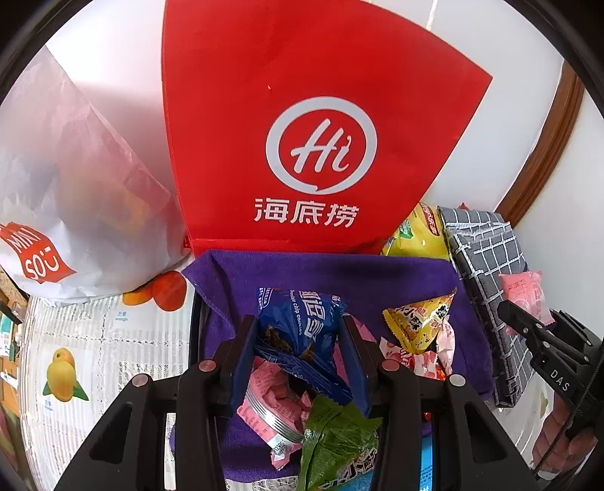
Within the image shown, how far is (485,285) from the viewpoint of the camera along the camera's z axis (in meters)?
0.242

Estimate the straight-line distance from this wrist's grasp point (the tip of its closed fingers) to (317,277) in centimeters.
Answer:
13.2

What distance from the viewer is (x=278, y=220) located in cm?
21.0

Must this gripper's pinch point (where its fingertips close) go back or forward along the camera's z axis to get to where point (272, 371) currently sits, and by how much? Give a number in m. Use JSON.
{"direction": "forward", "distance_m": 0.027}

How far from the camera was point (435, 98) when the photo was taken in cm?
11.2

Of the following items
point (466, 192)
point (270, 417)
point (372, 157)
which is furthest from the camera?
point (466, 192)

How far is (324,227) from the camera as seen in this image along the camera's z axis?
0.733ft

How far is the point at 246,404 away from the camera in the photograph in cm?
14.3

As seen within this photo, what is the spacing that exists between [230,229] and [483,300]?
0.329 metres

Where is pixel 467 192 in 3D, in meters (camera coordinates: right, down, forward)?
(0.355, -0.147, 0.371)

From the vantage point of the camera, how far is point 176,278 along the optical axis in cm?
23.8

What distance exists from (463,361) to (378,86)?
31.0 centimetres

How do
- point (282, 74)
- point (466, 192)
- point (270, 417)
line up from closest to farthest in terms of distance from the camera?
point (282, 74), point (270, 417), point (466, 192)

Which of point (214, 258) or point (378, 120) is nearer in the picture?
point (378, 120)

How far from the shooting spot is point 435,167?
168 millimetres

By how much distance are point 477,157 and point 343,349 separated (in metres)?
0.435

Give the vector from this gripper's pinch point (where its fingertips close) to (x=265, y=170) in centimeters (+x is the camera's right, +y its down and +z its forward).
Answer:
(-2.4, -10.4, 3.4)

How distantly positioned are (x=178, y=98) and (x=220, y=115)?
1.23 inches

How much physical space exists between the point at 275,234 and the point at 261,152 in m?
0.090

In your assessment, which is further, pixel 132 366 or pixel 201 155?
pixel 132 366

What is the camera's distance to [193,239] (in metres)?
0.215

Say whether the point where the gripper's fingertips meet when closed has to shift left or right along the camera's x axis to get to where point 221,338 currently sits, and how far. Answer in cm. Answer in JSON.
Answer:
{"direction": "left", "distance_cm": 7.0}

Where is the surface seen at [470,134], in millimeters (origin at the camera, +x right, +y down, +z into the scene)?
(285, -211, 258)

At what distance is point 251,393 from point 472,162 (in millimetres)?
483

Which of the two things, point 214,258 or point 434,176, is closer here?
point 434,176

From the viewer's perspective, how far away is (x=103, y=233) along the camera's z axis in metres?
0.138

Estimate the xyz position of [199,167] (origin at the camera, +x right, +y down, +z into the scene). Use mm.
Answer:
(-72, -70, 150)
